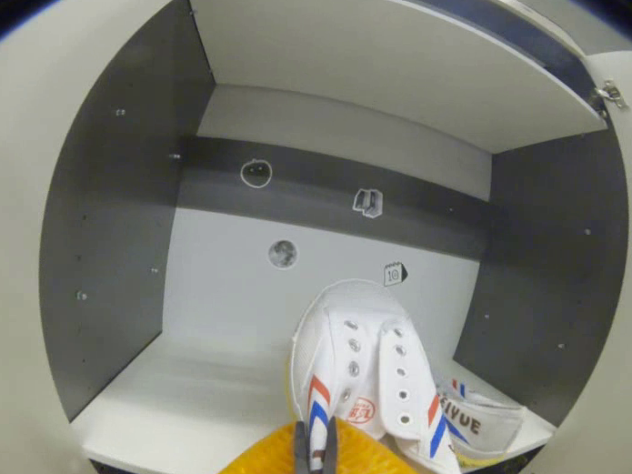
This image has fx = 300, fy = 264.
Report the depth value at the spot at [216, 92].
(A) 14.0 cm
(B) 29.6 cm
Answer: (B) 29.6 cm
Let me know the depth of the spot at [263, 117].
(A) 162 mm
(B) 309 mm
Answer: (B) 309 mm
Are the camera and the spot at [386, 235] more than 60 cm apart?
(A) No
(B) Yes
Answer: (A) No
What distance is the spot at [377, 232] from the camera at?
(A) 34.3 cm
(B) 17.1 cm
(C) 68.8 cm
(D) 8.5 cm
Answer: (A) 34.3 cm
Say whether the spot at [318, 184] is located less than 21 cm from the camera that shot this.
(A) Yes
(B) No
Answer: (B) No
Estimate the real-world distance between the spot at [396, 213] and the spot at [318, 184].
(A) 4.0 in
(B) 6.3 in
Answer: (A) 4.0 in
